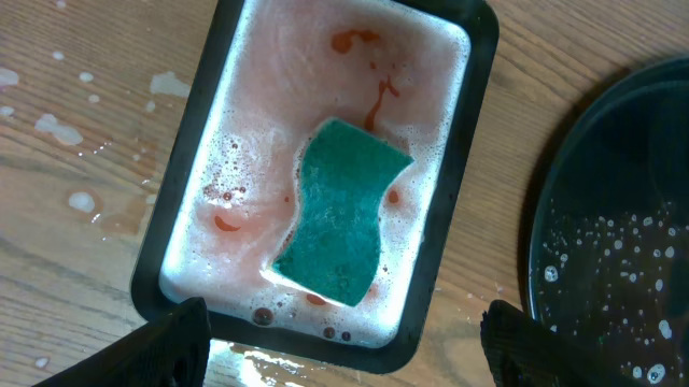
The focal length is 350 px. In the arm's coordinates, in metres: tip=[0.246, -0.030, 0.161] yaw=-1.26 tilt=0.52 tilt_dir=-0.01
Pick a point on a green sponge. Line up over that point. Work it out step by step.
Green sponge: pixel (343, 210)
Going straight down, the gripper lands at: (307, 250)
Error right in the image ≈ 0.025 m
Error up in the image ≈ 0.028 m
Image right, in the arm's axes = (cos(yaw), sin(yaw)) = (cos(-1.26), sin(-1.26)) = (0.306, -0.952)
Image up, in the arm's axes = (-sin(yaw), cos(yaw)) = (0.952, 0.306)
Move = error right × image right + error up × image up = 0.025 × (0.306, -0.952) + 0.028 × (0.952, 0.306) = (0.034, -0.015) m
Goal = tip + move = (0.246, -0.030) + (0.034, -0.015) = (0.280, -0.045) m
Length of the move = √(0.034² + (-0.015)²) = 0.037 m
Lined up before the move (within 0.02 m)? 0.037 ≥ 0.02, so no
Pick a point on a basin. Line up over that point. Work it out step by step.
Basin: pixel (453, 161)
Going straight down, the gripper lands at: (307, 250)
Error right in the image ≈ 0.112 m
Error up in the image ≈ 0.066 m
Image right, in the arm's axes = (cos(yaw), sin(yaw)) = (cos(-1.26), sin(-1.26)) = (0.306, -0.952)
Image up, in the arm's axes = (-sin(yaw), cos(yaw)) = (0.952, 0.306)
Move = error right × image right + error up × image up = 0.112 × (0.306, -0.952) + 0.066 × (0.952, 0.306) = (0.097, -0.086) m
Goal = tip + move = (0.246, -0.030) + (0.097, -0.086) = (0.343, -0.116) m
Length of the move = √(0.097² + (-0.086)²) = 0.130 m
Lined up before the move (within 0.02 m)? 0.130 ≥ 0.02, so no
